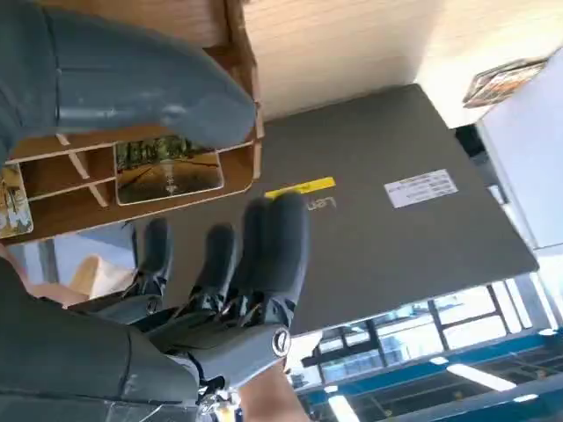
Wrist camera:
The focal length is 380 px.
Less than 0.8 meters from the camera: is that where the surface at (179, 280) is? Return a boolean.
true
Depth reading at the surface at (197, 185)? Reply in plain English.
The surface at (197, 185) has a depth from the camera of 0.213 meters.
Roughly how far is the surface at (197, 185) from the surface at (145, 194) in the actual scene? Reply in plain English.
The distance separating the surface at (197, 185) and the surface at (145, 194) is roughly 0.029 meters.
